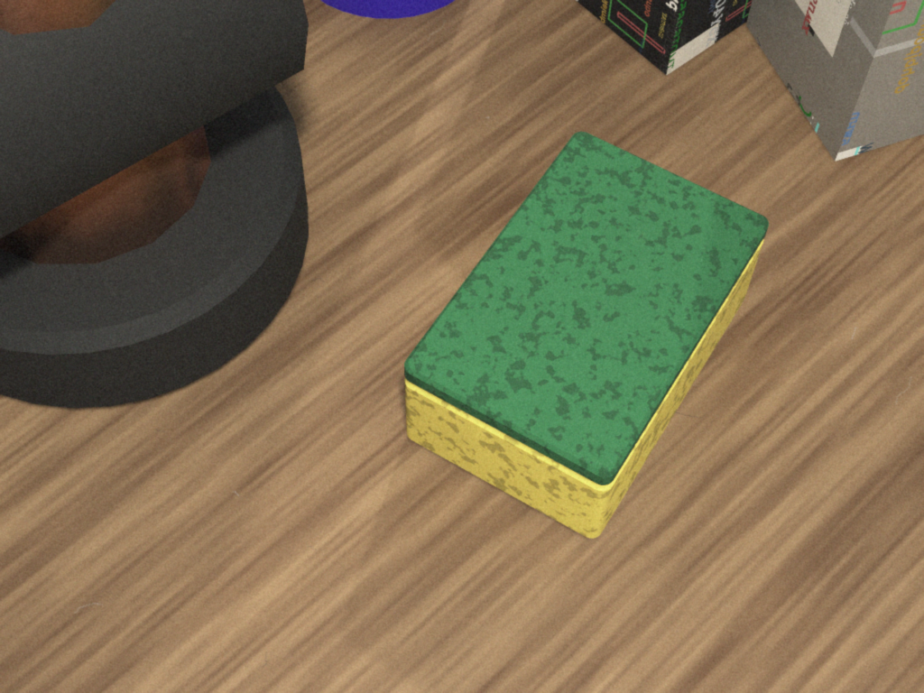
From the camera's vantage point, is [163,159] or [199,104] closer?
[199,104]

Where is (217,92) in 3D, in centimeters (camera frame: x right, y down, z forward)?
(-5.6, -5.8, 33.0)

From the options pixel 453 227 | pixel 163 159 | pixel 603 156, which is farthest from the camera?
pixel 453 227

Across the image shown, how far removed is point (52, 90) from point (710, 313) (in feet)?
0.54

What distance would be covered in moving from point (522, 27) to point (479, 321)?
0.461 ft

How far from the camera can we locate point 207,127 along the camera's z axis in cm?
38.8

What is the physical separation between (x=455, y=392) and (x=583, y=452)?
0.111ft

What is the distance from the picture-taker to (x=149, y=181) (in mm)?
352

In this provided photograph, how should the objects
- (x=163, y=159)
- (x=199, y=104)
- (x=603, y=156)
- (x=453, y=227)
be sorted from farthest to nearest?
1. (x=453, y=227)
2. (x=603, y=156)
3. (x=163, y=159)
4. (x=199, y=104)

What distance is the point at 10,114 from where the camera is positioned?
11.63 inches

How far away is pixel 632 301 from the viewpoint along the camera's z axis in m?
0.36

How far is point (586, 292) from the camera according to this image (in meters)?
0.36

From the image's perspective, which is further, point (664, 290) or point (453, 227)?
point (453, 227)

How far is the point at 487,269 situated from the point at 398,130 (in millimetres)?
88

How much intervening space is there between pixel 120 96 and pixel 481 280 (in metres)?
0.10

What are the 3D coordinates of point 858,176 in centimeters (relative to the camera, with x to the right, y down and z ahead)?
(11.8, -5.0, 42.7)

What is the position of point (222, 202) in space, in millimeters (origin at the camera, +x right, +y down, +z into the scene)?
(-62, -37, 375)

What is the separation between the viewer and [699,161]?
0.43m

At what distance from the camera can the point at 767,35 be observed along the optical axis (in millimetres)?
446

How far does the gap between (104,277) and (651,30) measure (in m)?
0.18

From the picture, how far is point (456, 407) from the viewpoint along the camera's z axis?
1.148ft

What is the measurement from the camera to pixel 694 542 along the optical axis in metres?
0.36

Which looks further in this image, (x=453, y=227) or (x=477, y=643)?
(x=453, y=227)
